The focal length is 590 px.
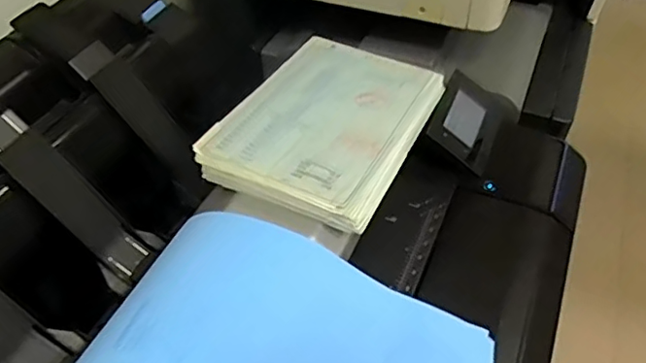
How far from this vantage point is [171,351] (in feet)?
1.831

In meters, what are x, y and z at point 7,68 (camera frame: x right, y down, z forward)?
(-0.397, -0.142, 0.743)

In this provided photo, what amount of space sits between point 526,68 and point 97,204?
0.932 m

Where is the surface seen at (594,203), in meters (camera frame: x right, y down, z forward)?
(0.973, 0.079, 2.095)

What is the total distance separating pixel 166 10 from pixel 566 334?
1.379 meters

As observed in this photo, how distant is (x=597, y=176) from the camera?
219.1 centimetres

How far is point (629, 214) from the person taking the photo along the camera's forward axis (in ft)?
6.743

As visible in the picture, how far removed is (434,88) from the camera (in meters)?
0.830

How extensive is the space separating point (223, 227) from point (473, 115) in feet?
1.405

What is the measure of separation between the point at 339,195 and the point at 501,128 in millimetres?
350

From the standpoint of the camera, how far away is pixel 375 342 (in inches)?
23.95

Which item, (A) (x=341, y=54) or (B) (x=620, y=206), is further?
(B) (x=620, y=206)

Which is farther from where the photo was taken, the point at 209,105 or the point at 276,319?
the point at 209,105

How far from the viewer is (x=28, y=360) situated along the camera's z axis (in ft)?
2.047

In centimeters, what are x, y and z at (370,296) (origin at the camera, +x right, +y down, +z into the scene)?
(5.2, 12.6, 64.1)

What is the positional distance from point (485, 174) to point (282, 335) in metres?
0.411

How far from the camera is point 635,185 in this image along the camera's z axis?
6.967 ft

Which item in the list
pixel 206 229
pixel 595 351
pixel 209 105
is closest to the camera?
pixel 206 229

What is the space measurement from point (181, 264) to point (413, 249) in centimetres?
29.3

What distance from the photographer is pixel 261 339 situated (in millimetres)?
584

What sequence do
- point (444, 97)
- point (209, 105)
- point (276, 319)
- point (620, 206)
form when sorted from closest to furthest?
point (276, 319)
point (444, 97)
point (209, 105)
point (620, 206)

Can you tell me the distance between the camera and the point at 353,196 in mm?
670

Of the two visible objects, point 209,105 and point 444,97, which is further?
point 209,105
